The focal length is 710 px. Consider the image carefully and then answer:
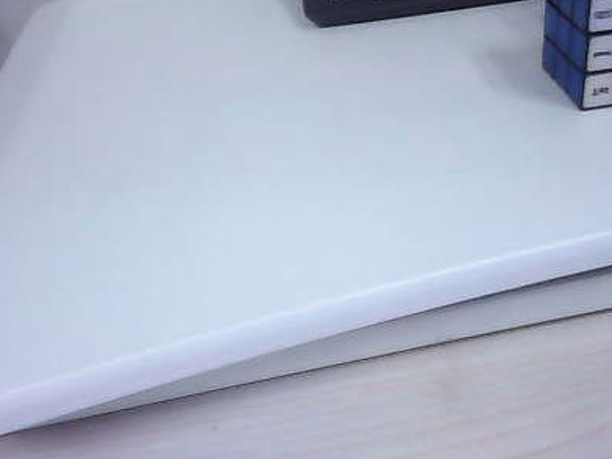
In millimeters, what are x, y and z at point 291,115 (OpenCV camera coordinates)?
(-7, -62, 385)

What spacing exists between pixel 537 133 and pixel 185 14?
0.304 m

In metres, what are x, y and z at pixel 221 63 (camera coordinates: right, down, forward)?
(-0.053, -0.105, 0.455)

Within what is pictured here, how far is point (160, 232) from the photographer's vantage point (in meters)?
0.313

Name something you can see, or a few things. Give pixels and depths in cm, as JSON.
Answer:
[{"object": "board", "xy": [235, 198], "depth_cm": 32.7}, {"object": "wooden tabletop", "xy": [551, 450], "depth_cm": 25.2}]

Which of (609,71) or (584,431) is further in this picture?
(609,71)

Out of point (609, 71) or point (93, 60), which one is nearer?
point (609, 71)

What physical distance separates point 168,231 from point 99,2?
0.345m

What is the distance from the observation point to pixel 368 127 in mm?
362

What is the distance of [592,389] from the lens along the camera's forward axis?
26.9 cm

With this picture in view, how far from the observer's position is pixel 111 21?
54.6 cm

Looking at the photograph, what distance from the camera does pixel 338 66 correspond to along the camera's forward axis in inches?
16.76

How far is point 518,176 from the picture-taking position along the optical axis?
30.8cm

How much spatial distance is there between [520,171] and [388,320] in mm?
93

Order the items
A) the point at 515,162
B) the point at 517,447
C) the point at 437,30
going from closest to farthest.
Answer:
the point at 517,447 < the point at 515,162 < the point at 437,30

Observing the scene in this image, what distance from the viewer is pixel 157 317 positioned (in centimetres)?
26.8

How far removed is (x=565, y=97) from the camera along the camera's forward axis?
357 mm

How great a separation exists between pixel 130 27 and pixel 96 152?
18.2 cm
